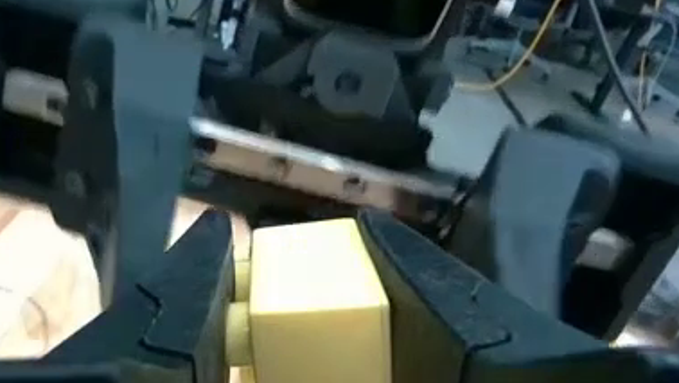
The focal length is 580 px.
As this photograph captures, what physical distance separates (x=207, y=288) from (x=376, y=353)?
1.02 inches

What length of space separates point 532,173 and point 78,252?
13.77 inches

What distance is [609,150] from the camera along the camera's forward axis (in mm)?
143

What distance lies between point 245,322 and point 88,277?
33.7 cm

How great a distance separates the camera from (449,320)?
0.073 metres

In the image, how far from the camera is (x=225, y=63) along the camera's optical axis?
0.146m

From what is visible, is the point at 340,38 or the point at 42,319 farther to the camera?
the point at 42,319

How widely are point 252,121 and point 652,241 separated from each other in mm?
103

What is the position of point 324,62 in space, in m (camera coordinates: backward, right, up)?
(-0.149, -0.004, 0.033)

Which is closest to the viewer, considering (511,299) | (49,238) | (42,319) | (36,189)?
(511,299)

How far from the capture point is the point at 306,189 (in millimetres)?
147

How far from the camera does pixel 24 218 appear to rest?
0.403 metres

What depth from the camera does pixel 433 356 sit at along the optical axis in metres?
0.077

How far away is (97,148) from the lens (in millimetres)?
110

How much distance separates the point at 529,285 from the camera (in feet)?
0.385

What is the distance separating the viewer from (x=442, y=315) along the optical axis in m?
0.074

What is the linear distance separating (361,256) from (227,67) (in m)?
0.073

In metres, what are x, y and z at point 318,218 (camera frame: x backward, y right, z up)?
(-0.154, -0.006, -0.007)

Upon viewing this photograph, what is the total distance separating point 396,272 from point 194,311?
3.1cm

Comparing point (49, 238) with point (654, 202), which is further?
point (49, 238)

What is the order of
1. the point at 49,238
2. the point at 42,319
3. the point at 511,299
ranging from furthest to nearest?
the point at 49,238 > the point at 42,319 > the point at 511,299

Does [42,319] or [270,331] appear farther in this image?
[42,319]

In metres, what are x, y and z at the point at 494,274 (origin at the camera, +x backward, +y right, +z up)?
(-0.118, 0.029, -0.015)
